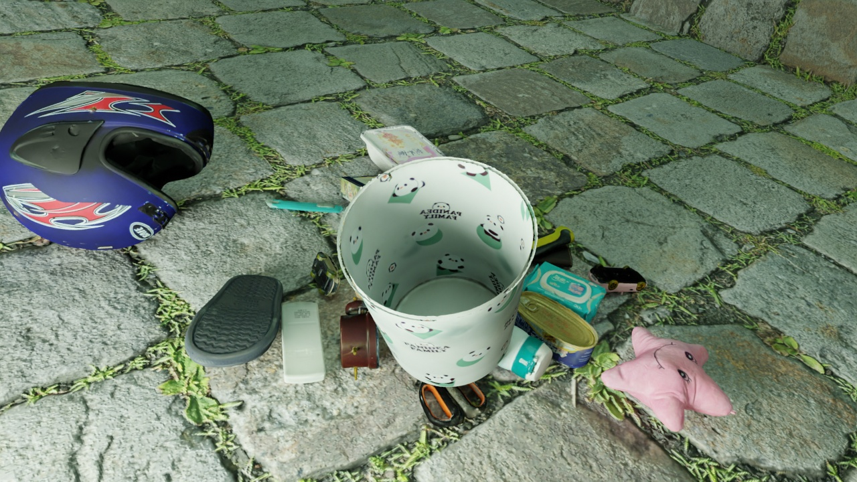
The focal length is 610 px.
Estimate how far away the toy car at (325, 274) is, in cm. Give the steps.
Opposite edges: (316, 254), (335, 293)
Real span ≈ 7.0 cm
Apparent span = √((335 − 316)² + (293 − 254)²) = 43 px
Depth = focal length × real span ÷ apparent span = 610 × 7.0 ÷ 43 = 99.3 cm
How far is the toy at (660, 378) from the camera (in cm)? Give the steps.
Opposite edges: (631, 342), (733, 412)
Real span ≈ 18.3 cm
Apparent span = √((733 − 631)² + (412 − 342)²) = 124 px
Depth = focal length × real span ÷ apparent span = 610 × 18.3 ÷ 124 = 90.0 cm
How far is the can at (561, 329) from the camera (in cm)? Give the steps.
Opposite edges: (519, 303), (591, 354)
Real span ≈ 14.1 cm
Apparent span = √((591 − 519)² + (354 − 303)²) = 88 px
Depth = focal length × real span ÷ apparent span = 610 × 14.1 ÷ 88 = 97.7 cm
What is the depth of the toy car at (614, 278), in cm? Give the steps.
Opposite edges: (589, 277), (646, 281)
Real span ≈ 10.4 cm
Apparent span = √((646 − 589)² + (281 − 277)²) = 57 px
Depth = focal length × real span ÷ apparent span = 610 × 10.4 ÷ 57 = 111.3 cm
